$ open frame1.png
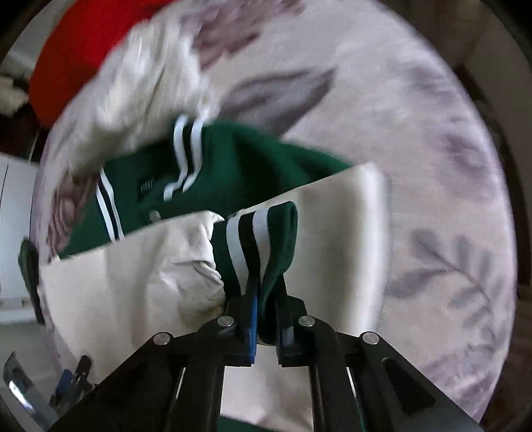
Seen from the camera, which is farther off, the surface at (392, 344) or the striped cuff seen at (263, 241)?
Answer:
The surface at (392, 344).
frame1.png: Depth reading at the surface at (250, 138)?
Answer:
17.2 centimetres.
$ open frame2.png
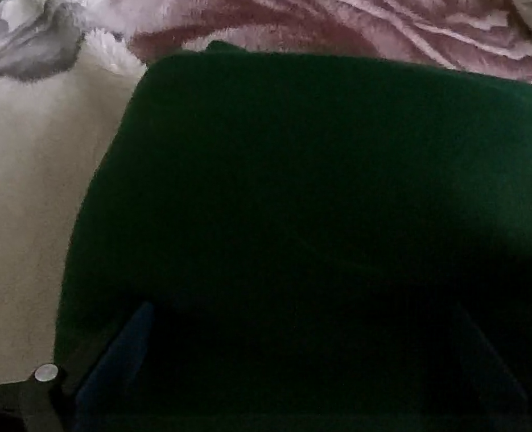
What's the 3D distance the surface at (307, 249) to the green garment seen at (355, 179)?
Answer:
2.6 centimetres.
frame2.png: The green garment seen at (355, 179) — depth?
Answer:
10.2 centimetres.
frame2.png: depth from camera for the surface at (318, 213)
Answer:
10.3 centimetres.
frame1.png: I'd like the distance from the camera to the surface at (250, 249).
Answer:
12.3 centimetres.
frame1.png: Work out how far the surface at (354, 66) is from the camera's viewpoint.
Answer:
20.0 centimetres.
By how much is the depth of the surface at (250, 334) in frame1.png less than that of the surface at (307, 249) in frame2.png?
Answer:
3.4 centimetres.
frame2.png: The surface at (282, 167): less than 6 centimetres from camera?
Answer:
No.
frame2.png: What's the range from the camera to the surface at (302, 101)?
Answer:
11.1 centimetres.
